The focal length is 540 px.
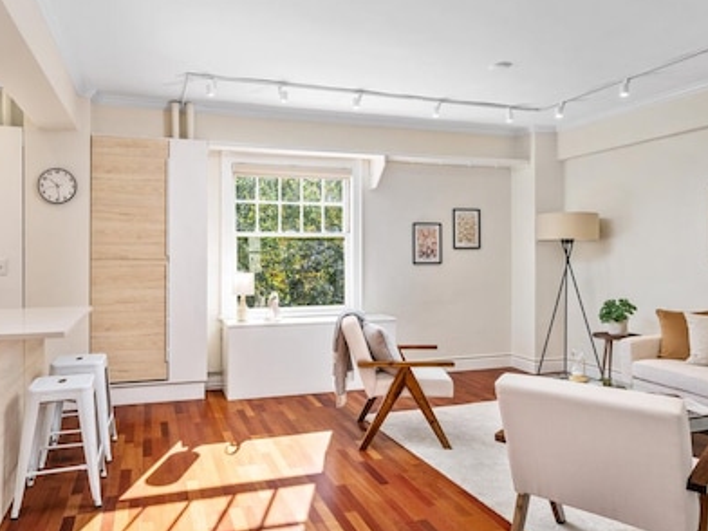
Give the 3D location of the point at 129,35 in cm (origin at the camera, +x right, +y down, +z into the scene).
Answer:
(-143, -146, 334)

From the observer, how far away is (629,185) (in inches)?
211

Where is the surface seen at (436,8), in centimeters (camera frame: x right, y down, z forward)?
(46, -146, 308)

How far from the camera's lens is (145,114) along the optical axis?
15.5 ft

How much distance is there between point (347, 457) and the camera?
355cm

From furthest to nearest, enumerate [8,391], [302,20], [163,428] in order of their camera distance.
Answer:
[163,428]
[302,20]
[8,391]

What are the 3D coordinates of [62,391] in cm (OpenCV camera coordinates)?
(-149, 64, 269)

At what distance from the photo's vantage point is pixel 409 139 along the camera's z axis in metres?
5.65

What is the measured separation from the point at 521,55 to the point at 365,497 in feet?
10.1

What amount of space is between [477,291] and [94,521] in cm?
463

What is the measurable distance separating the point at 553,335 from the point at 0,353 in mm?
5277

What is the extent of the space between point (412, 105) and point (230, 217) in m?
2.04

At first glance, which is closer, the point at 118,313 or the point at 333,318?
the point at 118,313

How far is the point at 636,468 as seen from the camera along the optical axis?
1.94 m

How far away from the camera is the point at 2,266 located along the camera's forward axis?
4150mm

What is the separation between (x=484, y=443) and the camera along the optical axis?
3833mm

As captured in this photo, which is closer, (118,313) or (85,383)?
(85,383)

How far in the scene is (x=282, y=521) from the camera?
106 inches

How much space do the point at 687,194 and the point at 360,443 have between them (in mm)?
3548

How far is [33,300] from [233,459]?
7.34 feet

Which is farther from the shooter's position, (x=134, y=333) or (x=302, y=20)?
(x=134, y=333)

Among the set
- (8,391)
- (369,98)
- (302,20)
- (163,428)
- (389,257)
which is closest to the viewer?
(8,391)

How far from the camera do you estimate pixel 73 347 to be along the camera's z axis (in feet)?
14.1
